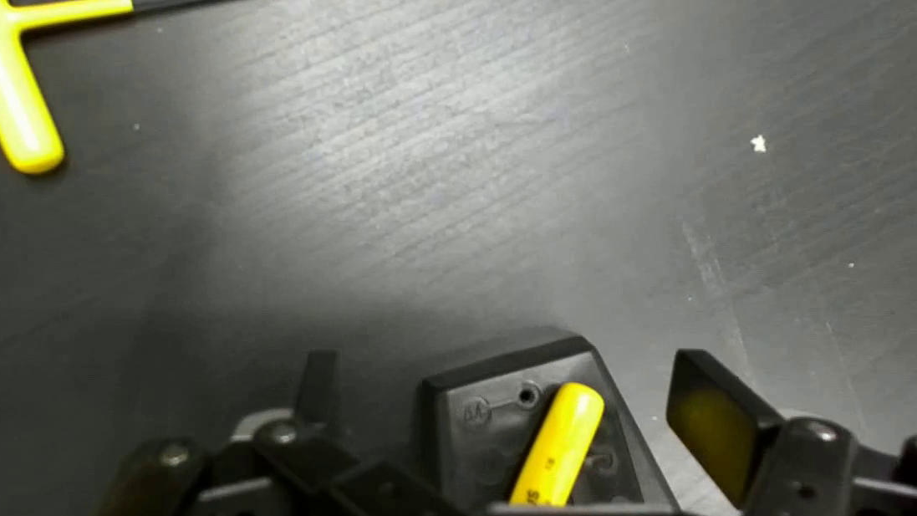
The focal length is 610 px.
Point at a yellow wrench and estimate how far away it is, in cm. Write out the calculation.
Position in the image: (559, 442)
Edges: (535, 438), (584, 459)
Span in pixels = √((584 - 535)² + (459 - 438)²) = 53 px
Physical span ≈ 1.5 cm
Depth = focal length · physical span / span in pixels = 610 · 1.5 / 53 = 17.3 cm
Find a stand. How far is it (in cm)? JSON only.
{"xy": [469, 442], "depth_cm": 18.4}
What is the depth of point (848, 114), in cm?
21.6
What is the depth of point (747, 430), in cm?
12.7
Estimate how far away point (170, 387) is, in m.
0.185
